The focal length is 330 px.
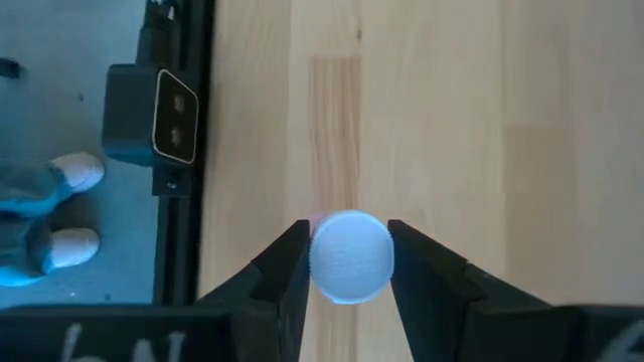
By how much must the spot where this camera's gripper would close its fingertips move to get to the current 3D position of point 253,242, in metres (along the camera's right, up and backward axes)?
(-0.052, -0.021, -0.094)

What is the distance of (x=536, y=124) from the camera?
20.9 centimetres

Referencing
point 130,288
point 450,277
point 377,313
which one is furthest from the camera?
point 130,288

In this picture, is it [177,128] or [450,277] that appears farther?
[177,128]

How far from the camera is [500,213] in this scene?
8.00 inches

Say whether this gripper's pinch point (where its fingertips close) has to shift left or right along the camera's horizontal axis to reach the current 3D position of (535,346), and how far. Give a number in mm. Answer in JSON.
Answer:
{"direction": "right", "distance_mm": 19}

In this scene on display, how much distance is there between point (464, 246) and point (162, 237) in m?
0.186

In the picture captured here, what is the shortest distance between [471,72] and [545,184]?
0.281 feet

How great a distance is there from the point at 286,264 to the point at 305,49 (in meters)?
0.176

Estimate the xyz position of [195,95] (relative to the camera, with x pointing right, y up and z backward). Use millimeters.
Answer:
(-73, 49, -190)

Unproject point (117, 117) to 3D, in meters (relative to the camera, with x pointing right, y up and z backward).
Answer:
(-0.095, 0.029, -0.152)

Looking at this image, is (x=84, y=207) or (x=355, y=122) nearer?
(x=355, y=122)

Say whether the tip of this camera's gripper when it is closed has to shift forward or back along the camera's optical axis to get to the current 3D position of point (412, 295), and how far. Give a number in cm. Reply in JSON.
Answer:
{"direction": "back", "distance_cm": 2.3}

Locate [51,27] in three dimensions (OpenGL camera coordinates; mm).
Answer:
(-853, 484, -1029)

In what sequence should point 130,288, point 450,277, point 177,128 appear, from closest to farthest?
point 450,277 < point 177,128 < point 130,288

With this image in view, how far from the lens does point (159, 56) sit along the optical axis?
17.3cm

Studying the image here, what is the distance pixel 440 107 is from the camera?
0.210m

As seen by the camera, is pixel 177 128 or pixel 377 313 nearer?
pixel 177 128

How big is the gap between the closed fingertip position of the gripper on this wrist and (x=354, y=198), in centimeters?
9.6

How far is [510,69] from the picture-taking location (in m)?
0.213

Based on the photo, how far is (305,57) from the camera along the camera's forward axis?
214mm

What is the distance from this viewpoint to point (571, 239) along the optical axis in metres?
0.201

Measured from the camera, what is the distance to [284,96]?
0.694 feet

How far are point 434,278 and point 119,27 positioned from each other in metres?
1.266

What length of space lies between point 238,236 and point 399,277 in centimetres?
13.1

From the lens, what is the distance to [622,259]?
200 millimetres

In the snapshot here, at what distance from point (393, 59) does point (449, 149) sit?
6.9 centimetres
